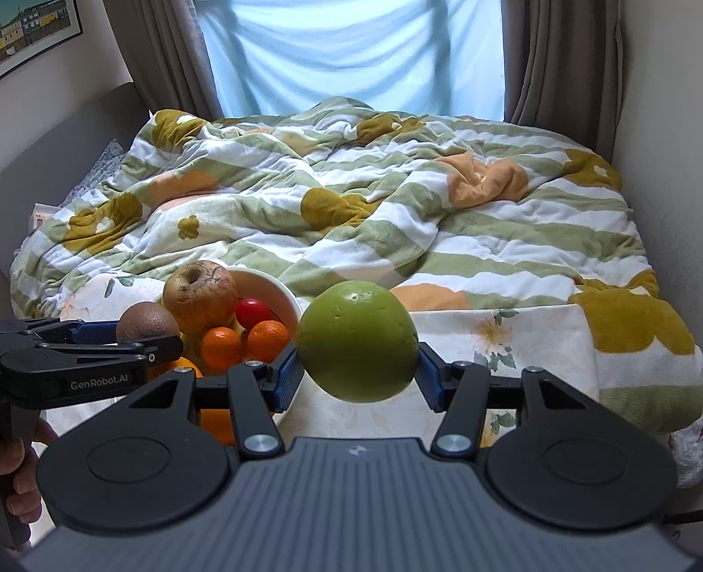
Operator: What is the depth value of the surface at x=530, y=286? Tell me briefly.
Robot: The camera depth at the surface at x=530, y=286 is 44.5 centimeters.
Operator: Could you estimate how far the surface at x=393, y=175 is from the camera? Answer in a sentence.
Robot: The distance from the camera to the surface at x=393, y=175 is 75.6 centimeters.
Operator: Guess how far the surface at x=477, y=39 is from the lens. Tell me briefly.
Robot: The surface at x=477, y=39 is at a depth of 96.1 centimeters.
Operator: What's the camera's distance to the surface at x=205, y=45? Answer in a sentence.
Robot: From the viewpoint of this photo, the surface at x=205, y=45 is 107.4 centimeters away.
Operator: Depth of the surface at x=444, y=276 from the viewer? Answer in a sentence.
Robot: Relative to the camera, the surface at x=444, y=276 sits at a depth of 53.8 centimeters.
